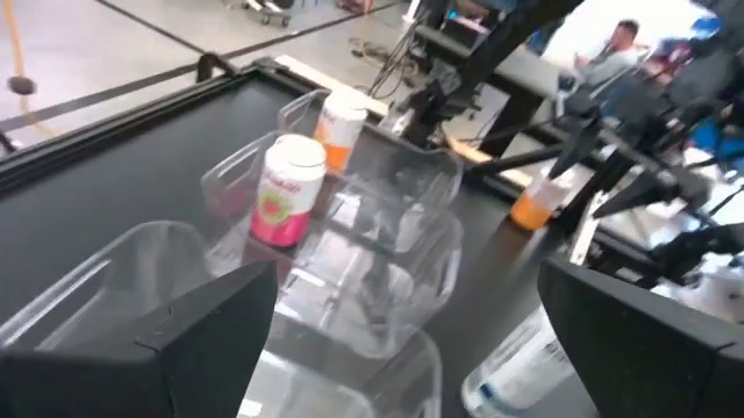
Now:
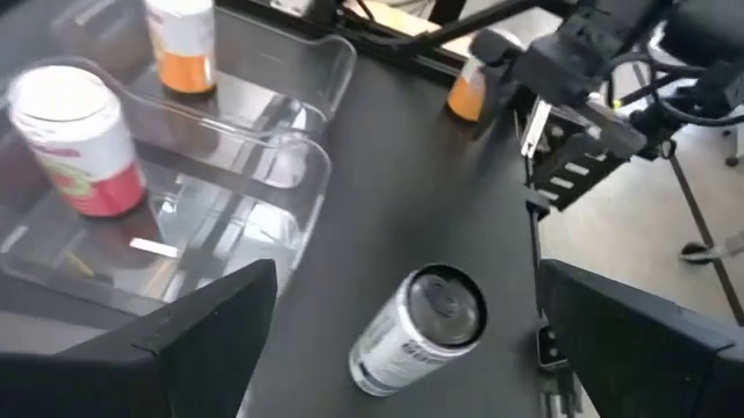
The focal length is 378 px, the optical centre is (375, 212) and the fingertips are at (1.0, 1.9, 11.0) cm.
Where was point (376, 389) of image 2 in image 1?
[495, 414]
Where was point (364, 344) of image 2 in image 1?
[488, 366]
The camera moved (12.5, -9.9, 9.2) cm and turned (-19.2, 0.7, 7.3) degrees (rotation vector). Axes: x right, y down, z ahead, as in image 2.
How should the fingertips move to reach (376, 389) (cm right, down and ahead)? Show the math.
Match in image 1: (495, 414)
Lens distortion: small
Corrected for the turn = (495, 414) rotated by (19.2, -0.7, -7.3) degrees = (493, 257)
Disparity in y = 257 - 389 = -132 px
Pixels from centre = 257 - 212 = 45 px
Depth = (focal length · move down - pixels from centre · move ahead) / disparity = (378 · (-9.9) - 45 · 9.2) / (-132) = (-3742.2 - 414) / (-132) = -4156.2 / (-132) = 31.5 cm
Right of the camera = (x - centre x) · depth / focal length = (376 - 375) · 31.5 / 378 = 0.1 cm
Down from the camera = (y - centre y) · depth / focal length = (389 - 212) · 31.5 / 378 = 14.8 cm
From the fingertips = (right, down, depth) - fingertips = (0.1, 14.8, 31.5) - (1.0, 1.9, 11.0) = (-0.9, 12.9, 20.5) cm
Between the fingers? no
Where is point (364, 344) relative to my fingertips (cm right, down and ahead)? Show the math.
Match in image 1: (488, 366)
Lens distortion: small
Corrected for the turn = (488, 366) rotated by (19.2, -0.7, -7.3) degrees = (485, 218)
Disparity in y = 218 - 344 = -126 px
Pixels from centre = 218 - 212 = 6 px
Depth = (focal length · move down - pixels from centre · move ahead) / disparity = (378 · (-9.9) - 6 · 9.2) / (-126) = (-3742.2 - 55.2) / (-126) = -3797.4 / (-126) = 30.1 cm
Right of the camera = (x - centre x) · depth / focal length = (364 - 375) · 30.1 / 378 = -0.9 cm
Down from the camera = (y - centre y) · depth / focal length = (344 - 212) · 30.1 / 378 = 10.5 cm
From the fingertips = (right, down, depth) - fingertips = (-0.9, 10.5, 30.1) - (1.0, 1.9, 11.0) = (-1.9, 8.6, 19.1) cm
Between the fingers? no
